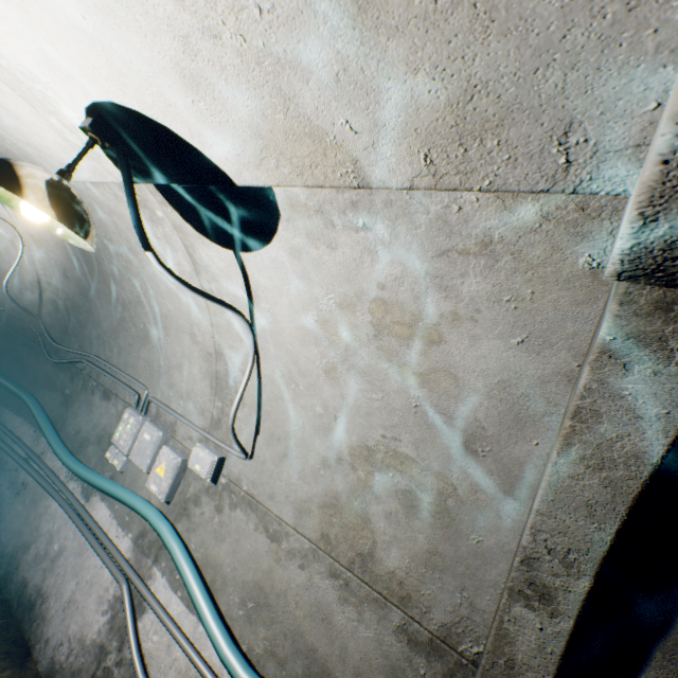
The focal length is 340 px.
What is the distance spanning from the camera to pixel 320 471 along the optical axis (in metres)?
2.43

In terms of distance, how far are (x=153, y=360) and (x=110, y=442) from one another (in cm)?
111

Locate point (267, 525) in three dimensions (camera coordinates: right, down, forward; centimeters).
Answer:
(-55, 145, 263)

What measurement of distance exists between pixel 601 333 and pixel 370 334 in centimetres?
107

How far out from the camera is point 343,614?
2.19 meters

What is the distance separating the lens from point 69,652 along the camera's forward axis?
2.98 metres

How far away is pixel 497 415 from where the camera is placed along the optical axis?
1600 mm

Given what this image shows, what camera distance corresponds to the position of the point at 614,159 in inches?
27.6

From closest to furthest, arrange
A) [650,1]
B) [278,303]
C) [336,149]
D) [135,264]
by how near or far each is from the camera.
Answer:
1. [650,1]
2. [336,149]
3. [278,303]
4. [135,264]

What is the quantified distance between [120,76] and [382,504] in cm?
243

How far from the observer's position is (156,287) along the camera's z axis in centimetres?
321

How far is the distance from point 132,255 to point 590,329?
3511 mm

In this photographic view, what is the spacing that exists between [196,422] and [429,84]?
324 cm

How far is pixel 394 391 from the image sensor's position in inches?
75.7

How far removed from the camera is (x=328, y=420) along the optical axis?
2326 millimetres

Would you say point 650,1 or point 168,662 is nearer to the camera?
point 650,1

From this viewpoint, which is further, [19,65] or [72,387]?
[72,387]

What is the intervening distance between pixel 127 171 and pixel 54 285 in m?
4.02

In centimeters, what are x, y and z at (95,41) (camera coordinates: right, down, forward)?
(-77, -94, 107)

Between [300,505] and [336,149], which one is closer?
[336,149]

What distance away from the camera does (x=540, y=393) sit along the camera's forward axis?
1424 millimetres

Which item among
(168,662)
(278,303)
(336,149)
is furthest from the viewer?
(168,662)

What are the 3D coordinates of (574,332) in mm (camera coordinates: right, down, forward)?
(838, -24, 1205)
